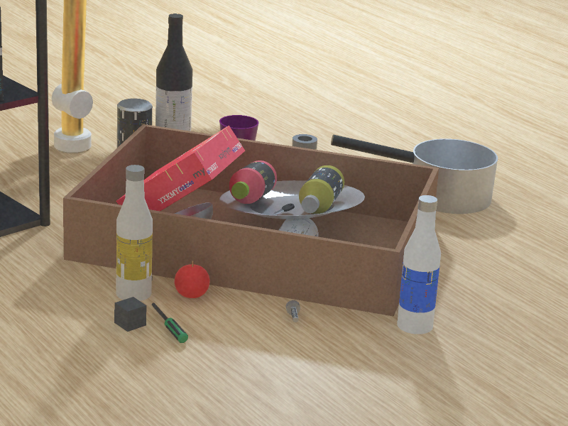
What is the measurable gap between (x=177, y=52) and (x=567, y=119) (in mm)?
997

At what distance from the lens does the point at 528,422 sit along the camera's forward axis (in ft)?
6.865

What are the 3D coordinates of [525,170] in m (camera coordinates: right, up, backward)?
(0.520, 0.092, -3.022)

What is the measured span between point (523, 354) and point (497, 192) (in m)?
0.677

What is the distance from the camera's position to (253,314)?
2.355 metres

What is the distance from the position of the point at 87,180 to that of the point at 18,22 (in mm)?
1412

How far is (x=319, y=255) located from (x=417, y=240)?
18.7cm

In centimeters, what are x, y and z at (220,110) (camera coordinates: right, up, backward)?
(-14.8, 23.8, -326.3)

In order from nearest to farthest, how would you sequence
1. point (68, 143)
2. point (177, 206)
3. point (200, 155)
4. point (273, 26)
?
point (200, 155), point (177, 206), point (68, 143), point (273, 26)

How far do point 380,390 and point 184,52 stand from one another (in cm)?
103.5

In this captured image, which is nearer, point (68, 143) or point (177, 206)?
point (177, 206)

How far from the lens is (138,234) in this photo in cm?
232.7

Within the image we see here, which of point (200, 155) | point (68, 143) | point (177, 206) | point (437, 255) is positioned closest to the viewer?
point (437, 255)

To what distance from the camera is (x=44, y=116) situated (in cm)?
254.3

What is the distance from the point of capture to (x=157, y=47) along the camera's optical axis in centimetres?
367.5

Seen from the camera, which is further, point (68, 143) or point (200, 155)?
point (68, 143)

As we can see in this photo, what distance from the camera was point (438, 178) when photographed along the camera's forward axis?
2.764 meters

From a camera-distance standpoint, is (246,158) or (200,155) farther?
(246,158)

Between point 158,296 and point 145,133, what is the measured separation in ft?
1.685

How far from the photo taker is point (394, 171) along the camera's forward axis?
2699mm

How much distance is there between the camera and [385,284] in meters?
2.357

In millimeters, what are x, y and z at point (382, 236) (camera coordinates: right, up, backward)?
(186, -44, -2664)

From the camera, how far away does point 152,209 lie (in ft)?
8.105
